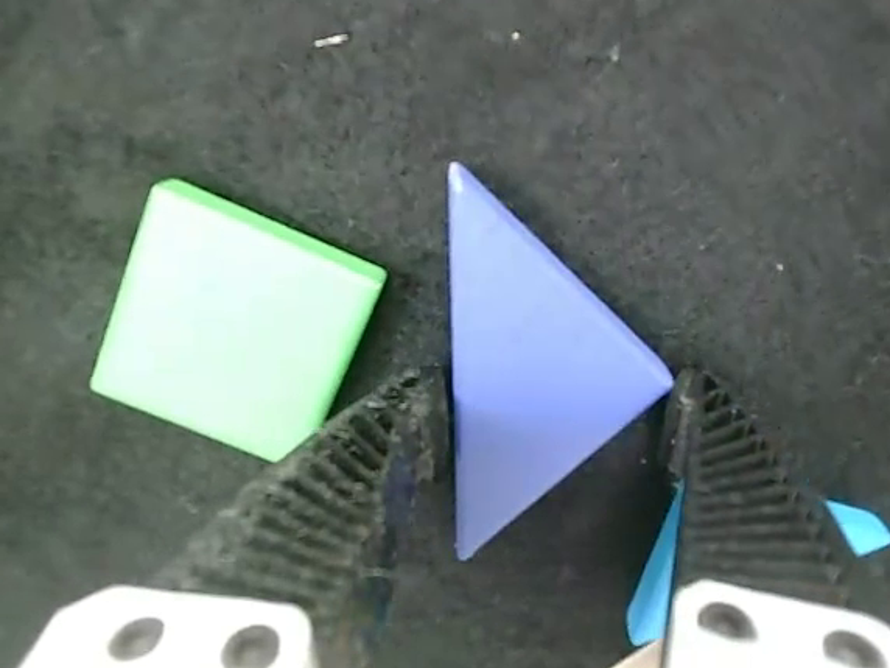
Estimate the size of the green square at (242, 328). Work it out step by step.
Actual span ≈ 3.5 cm
Edge pixels: (122, 280), (346, 369)
Apparent span = √((346 − 122)² + (369 − 280)²) = 241 px
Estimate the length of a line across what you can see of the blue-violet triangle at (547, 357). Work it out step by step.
Actual span ≈ 3.3 cm
Edge pixels: (451, 360), (655, 354)
Apparent span = √((655 − 451)² + (360 − 354)²) = 204 px
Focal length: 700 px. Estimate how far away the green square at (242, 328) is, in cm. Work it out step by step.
Depth = focal length × actual span ÷ apparent span = 700 × 3.5 ÷ 241 = 10.2 cm
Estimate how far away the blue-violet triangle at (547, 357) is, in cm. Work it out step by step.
Depth = focal length × actual span ÷ apparent span = 700 × 3.3 ÷ 204 = 11.3 cm
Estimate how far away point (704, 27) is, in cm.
10.3
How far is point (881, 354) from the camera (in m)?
0.119
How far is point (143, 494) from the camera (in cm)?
12.3
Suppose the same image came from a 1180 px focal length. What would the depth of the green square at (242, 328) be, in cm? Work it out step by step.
Depth = focal length × actual span ÷ apparent span = 1180 × 3.5 ÷ 241 = 17.1 cm
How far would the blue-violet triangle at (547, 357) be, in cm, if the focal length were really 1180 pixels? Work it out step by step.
Depth = focal length × actual span ÷ apparent span = 1180 × 3.3 ÷ 204 = 19.1 cm
